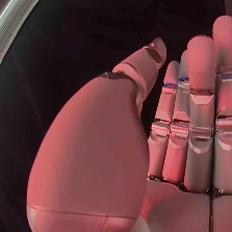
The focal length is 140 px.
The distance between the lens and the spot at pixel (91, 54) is 809 mm.
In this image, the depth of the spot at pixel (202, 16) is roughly 652 mm.
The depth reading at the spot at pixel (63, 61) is 863 mm.
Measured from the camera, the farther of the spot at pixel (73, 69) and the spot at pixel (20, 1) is the spot at pixel (20, 1).
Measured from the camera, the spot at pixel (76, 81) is 797 mm away.
